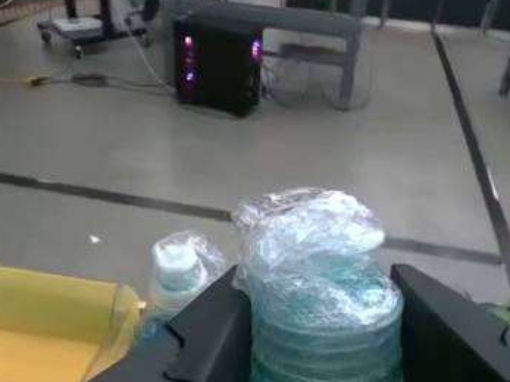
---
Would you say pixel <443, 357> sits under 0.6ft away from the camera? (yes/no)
Yes
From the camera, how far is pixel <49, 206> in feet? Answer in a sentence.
The estimated depth of pixel <49, 206> from the camera is 6.5ft.
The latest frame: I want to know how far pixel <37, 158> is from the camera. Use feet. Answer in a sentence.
In camera coordinates, pixel <37, 158> has a depth of 7.5ft.
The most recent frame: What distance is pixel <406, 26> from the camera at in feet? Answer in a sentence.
The estimated depth of pixel <406, 26> from the camera is 15.2ft.
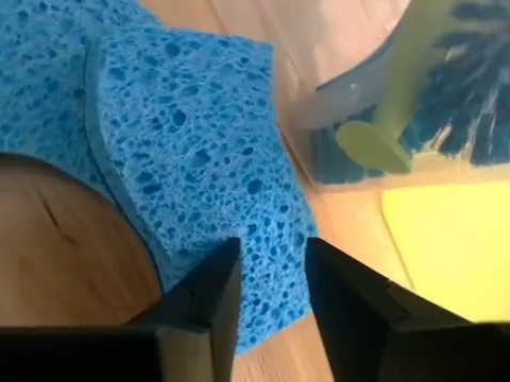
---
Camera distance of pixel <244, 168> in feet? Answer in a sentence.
The z-distance from the camera to pixel <244, 168> is 0.4ft.
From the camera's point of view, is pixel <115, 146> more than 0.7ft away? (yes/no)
No
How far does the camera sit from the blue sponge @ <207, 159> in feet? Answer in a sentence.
The camera is separated from the blue sponge @ <207, 159> by 0.3ft.
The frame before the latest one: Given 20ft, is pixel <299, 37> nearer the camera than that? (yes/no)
Yes
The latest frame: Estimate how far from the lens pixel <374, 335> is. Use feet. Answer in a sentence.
The depth at pixel <374, 335> is 0.2ft.
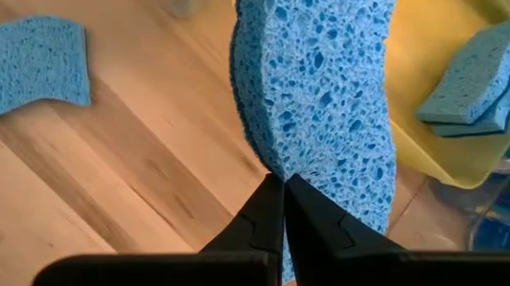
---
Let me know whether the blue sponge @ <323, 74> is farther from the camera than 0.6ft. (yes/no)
No
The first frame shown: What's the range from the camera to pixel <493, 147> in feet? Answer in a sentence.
The depth at pixel <493, 147> is 8.8ft.
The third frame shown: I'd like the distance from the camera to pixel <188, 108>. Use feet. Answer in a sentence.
From the lens, pixel <188, 108> is about 0.9ft away.
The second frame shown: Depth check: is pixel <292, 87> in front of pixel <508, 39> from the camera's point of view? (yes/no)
No
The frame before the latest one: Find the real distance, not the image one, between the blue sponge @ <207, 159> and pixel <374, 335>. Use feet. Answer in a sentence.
From the blue sponge @ <207, 159> to pixel <374, 335> it is 0.2ft.
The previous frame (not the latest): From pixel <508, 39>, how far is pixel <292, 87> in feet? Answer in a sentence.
The distance separating pixel <508, 39> and pixel <292, 87> is roughly 0.3ft.
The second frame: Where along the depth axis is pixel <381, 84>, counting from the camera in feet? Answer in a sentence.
Pixel <381, 84> appears at a camera distance of 0.4ft.
